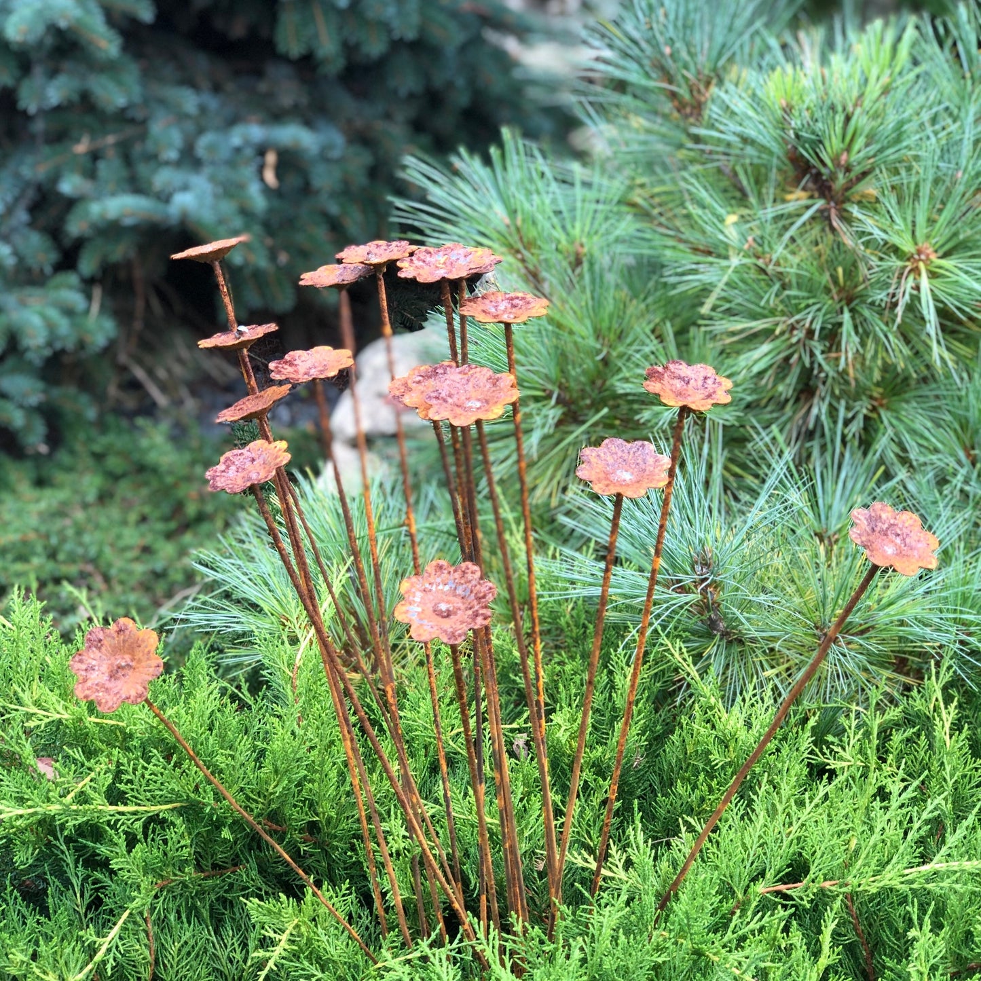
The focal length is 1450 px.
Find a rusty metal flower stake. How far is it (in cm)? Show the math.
Location: (379, 609)
Endpoints: (344, 251), (438, 914)
Apparent span = √((438 - 344)² + (914 - 251)²) = 670 px
Actual span ≈ 50.7 cm
Distance = focal length · actual span / apparent span = 1450 · 50.7 / 670 = 109.7 cm
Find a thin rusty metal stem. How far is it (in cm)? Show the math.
Location: (493, 705)
Endpoints: (465, 427), (520, 917)
Apparent span = √((520 - 465)² + (917 - 427)²) = 493 px
Actual span ≈ 37.3 cm
Distance = focal length · actual span / apparent span = 1450 · 37.3 / 493 = 109.7 cm
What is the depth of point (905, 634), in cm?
142.0
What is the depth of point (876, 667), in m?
1.452
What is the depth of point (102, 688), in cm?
103.6
